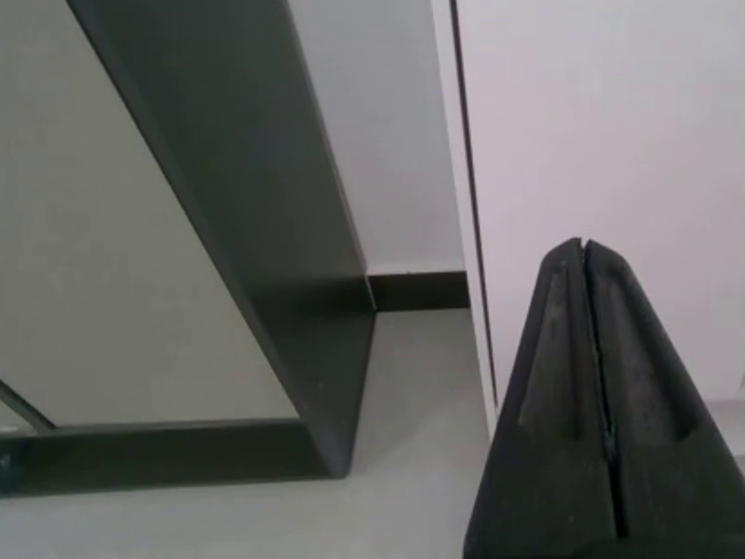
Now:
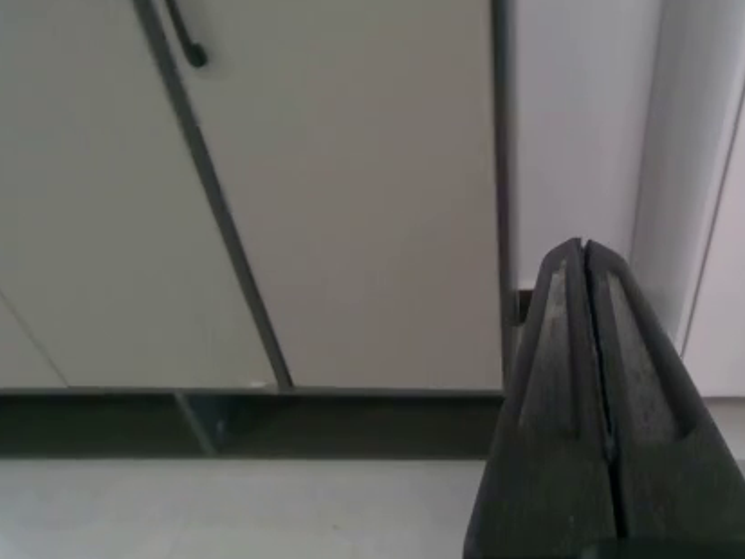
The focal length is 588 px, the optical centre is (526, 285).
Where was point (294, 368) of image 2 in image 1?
[47, 410]
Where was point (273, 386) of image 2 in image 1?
[28, 429]
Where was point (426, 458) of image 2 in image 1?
[240, 483]
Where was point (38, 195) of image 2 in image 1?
out of view
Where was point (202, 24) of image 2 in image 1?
out of view
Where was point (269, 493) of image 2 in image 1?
[65, 532]
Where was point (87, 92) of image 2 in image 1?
out of view
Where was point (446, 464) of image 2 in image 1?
[263, 487]
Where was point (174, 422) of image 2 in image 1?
out of view
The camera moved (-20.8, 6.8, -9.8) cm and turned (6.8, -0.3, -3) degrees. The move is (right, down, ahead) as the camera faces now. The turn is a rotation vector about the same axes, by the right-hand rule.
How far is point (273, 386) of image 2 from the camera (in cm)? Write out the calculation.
Match in image 1: (28, 429)
Lens distortion: small
With the camera's turn undone = (28, 429) rotated by (-6.8, 0.3, 3) degrees = (7, 477)
Parallax in x = 7 - 273 = -266 px
Pixels from centre = 7 - 526 = -519 px
Depth = (focal length × move right - pixels from centre × move ahead) / parallax = (588 × (-20.8) - (-519) × (-9.8)) / (-266) = (-12230.4 - 5086.2) / (-266) = -17316.6 / (-266) = 65.1 cm
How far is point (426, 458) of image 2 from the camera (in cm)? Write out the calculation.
Match in image 1: (240, 483)
Lens distortion: small
With the camera's turn undone = (240, 483) rotated by (-6.8, 0.3, 3) degrees = (218, 547)
Parallax in x = 218 - 426 = -208 px
Pixels from centre = 218 - 526 = -308 px
Depth = (focal length × move right - pixels from centre × move ahead) / parallax = (588 × (-20.8) - (-308) × (-9.8)) / (-208) = (-12230.4 - 3018.4) / (-208) = -15248.8 / (-208) = 73.3 cm
